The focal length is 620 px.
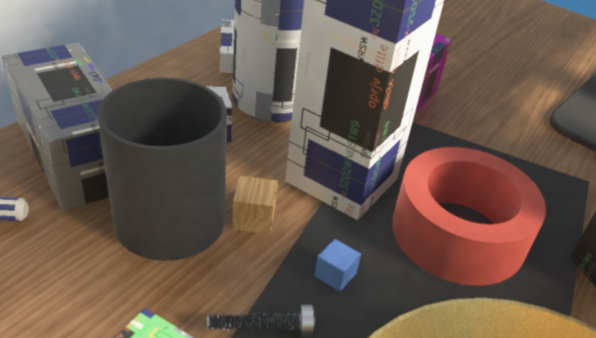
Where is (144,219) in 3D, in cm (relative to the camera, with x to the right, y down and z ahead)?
(-10.9, 3.6, 44.1)

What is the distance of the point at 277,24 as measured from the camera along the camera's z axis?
54.5 cm

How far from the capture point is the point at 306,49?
459 millimetres

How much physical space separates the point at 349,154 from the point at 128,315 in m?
0.202

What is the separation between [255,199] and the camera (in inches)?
19.01

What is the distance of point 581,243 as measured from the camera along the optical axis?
1.606 feet

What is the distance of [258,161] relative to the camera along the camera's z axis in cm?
56.9

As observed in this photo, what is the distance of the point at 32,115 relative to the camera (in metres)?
0.482

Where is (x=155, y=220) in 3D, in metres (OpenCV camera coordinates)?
(-0.101, 0.036, 0.440)

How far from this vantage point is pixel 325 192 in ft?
1.713

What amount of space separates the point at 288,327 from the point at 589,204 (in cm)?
32.8

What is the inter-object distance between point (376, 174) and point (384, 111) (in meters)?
0.070

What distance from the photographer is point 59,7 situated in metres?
0.812

